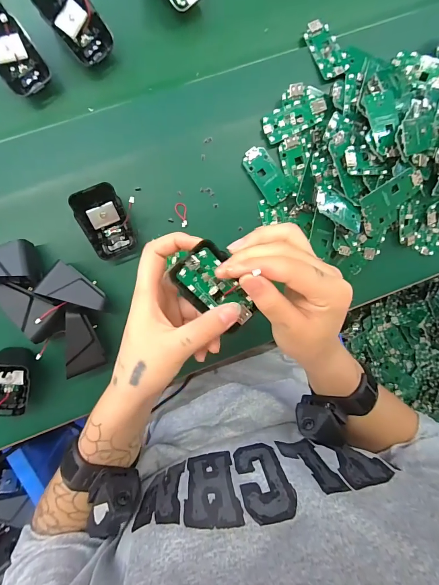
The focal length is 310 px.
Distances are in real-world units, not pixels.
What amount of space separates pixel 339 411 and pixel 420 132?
11.32 inches

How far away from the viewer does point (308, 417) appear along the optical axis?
0.29 metres

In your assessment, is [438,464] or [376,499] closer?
[376,499]

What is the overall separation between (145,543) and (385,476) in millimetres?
192

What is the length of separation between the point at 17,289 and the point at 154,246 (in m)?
0.15

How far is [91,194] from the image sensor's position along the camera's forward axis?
289 millimetres

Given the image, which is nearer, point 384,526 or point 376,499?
point 384,526

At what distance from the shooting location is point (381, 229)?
358 mm

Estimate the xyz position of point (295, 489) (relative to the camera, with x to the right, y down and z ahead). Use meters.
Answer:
(0.060, 0.155, 0.246)

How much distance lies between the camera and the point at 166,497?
0.846ft

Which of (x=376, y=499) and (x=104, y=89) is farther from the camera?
(x=104, y=89)

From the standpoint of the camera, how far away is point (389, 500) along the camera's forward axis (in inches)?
9.18

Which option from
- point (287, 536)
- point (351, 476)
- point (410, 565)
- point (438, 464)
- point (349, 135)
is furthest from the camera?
point (349, 135)

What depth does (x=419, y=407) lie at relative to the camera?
2.425 ft

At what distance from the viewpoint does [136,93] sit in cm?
32.7

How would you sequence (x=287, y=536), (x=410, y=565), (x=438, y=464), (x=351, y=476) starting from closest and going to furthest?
(x=410, y=565), (x=287, y=536), (x=351, y=476), (x=438, y=464)

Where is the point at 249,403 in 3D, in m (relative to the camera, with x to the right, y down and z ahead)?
(0.037, 0.135, 0.379)

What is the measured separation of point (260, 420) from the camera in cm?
36.6

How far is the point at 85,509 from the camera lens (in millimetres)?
291

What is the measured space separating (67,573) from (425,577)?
0.26 meters

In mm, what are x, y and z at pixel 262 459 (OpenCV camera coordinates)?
(39, 150, 279)

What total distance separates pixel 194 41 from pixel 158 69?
5.1cm

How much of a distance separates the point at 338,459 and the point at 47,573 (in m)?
0.26
